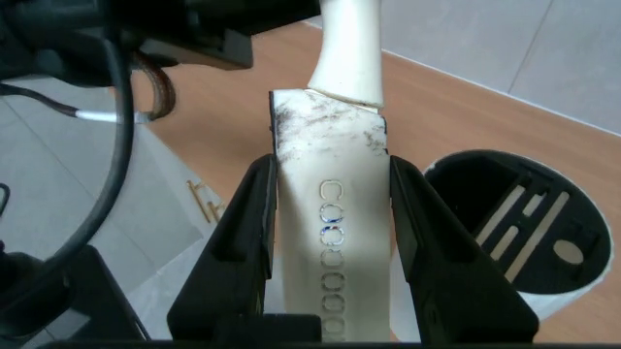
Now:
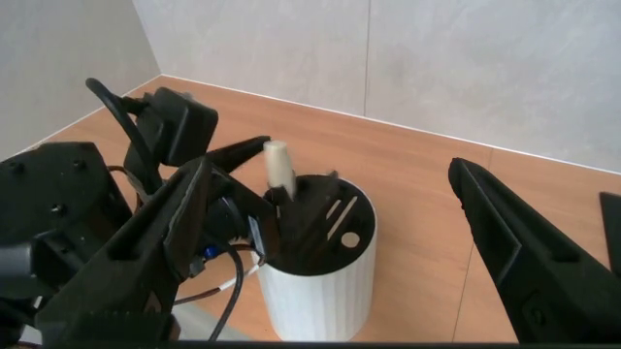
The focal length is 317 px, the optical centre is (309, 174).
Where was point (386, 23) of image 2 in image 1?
out of view
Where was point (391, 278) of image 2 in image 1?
hidden
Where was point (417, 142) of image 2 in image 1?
[578, 136]
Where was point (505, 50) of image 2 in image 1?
out of view
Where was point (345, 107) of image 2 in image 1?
[486, 79]
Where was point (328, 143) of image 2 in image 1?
[457, 119]
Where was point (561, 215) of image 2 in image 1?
out of view
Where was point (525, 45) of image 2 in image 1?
out of view
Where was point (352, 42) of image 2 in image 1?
out of view
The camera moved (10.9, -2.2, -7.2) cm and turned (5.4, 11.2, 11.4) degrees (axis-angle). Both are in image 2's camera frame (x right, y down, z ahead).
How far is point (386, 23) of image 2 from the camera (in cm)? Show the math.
Match in image 1: out of view, so can't triangulate
Estimated depth: about 66.3 cm
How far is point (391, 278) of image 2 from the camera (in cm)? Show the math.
Match in image 1: hidden, so can't triangulate
Estimated depth: about 50.7 cm
